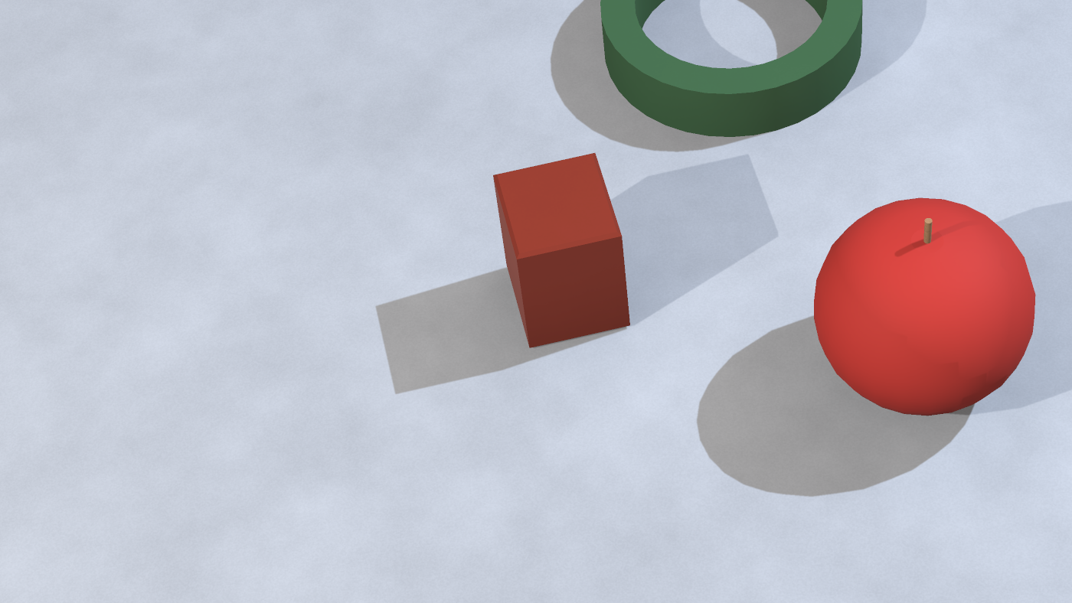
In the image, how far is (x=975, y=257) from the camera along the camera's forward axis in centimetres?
81.3

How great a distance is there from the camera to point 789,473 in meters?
0.85

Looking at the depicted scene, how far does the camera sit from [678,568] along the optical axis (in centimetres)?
82.6

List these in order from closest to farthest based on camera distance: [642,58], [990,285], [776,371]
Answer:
[990,285]
[776,371]
[642,58]

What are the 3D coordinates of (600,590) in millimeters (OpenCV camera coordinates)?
(22, 98, 823)

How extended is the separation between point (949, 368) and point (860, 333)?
1.24 inches

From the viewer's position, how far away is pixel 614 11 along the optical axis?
0.96m

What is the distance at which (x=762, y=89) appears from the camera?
931mm

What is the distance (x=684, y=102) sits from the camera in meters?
0.94

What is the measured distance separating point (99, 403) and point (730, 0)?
0.31 metres

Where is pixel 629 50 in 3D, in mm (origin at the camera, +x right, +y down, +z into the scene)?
(37, -98, 951)

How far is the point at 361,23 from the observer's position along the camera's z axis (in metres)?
1.01

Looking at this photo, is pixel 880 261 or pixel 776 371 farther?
pixel 776 371

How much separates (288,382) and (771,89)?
21.5cm

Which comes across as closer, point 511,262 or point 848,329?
point 848,329

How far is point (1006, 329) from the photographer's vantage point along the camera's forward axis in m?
0.81

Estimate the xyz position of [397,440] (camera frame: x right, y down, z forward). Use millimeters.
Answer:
(-50, 50, 870)

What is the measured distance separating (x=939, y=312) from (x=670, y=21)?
0.23 m

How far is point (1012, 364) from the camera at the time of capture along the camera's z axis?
32.55 inches

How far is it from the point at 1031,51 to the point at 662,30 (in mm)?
147

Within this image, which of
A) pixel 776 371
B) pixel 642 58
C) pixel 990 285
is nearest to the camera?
pixel 990 285
